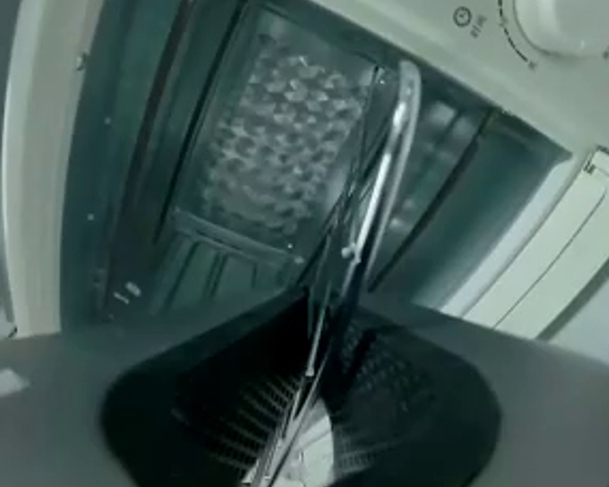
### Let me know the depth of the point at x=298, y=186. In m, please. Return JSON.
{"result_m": 0.395}

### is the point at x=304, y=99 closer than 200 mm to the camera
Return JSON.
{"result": false}

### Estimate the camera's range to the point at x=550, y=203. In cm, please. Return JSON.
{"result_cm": 13.0}

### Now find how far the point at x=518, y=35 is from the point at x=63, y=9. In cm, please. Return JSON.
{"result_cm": 16.1}

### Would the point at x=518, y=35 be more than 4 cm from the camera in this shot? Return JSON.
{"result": true}

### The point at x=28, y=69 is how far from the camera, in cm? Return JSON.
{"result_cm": 8.8}

